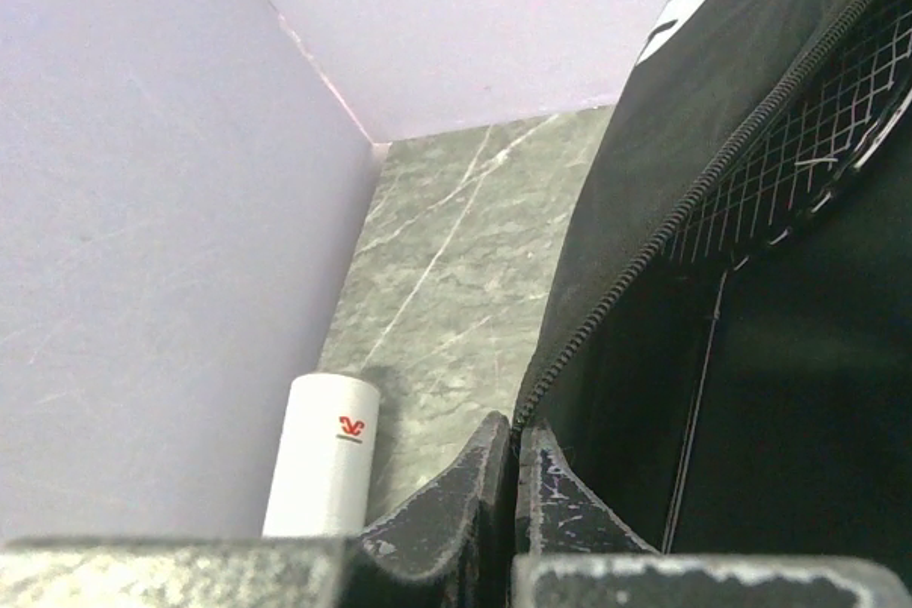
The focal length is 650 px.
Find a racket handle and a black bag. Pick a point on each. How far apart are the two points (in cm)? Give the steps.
Racket handle: at (316, 506), depth: about 43.1 cm
Black bag: at (778, 377), depth: about 23.2 cm
Difference in the image plane: about 25.4 cm
Depth difference = 43.1 - 23.2 = 19.9 cm
Straight-line distance = sqrt(difference in the image plane^2 + depth difference^2) = sqrt(25.4^2 + 19.9^2) = 32.3 cm
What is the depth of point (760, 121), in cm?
13.2
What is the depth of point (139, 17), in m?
0.445
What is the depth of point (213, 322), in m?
0.492
